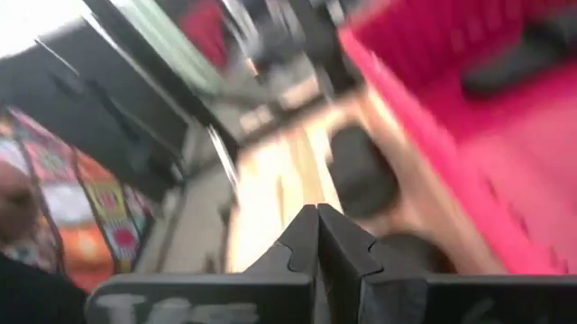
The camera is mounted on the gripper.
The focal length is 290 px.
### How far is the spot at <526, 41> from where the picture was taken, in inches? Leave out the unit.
18.5

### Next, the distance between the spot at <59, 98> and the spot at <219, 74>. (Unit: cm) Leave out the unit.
201.0

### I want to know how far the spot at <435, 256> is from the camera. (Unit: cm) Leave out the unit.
33.9

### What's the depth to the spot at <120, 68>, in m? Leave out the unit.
3.250

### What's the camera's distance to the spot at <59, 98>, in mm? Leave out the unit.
2389

